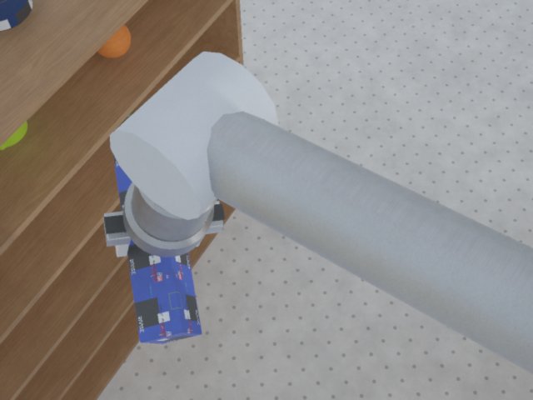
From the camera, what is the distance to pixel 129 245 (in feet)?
2.022

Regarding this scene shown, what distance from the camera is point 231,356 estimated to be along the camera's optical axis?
4.709ft

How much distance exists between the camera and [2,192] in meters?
0.927

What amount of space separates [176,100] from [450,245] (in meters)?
0.174

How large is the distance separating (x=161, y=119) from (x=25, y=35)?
590 mm

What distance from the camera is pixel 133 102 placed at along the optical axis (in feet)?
3.328

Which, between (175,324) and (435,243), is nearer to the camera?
(435,243)

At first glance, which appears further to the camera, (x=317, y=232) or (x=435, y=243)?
(x=317, y=232)

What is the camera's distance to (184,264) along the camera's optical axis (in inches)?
24.72

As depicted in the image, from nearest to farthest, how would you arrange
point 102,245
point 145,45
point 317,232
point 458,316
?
1. point 458,316
2. point 317,232
3. point 145,45
4. point 102,245

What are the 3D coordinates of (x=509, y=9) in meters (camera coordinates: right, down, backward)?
(0.735, -0.576, -2.017)

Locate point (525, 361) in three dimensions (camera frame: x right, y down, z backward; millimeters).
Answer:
(121, 75, -312)

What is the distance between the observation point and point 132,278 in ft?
1.994

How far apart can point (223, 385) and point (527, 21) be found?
1.397 meters

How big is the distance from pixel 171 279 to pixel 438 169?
4.028ft

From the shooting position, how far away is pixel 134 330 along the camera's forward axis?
1.457 m

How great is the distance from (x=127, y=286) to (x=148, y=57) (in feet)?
1.641

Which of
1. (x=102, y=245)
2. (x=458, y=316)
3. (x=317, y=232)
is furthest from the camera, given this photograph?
(x=102, y=245)

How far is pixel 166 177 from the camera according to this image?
0.388m

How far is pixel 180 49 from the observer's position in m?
1.074

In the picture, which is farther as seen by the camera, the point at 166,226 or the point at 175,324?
the point at 175,324

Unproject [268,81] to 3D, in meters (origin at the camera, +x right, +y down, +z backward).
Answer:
(0.006, -0.333, -1.870)

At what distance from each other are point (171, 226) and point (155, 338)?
0.147 meters
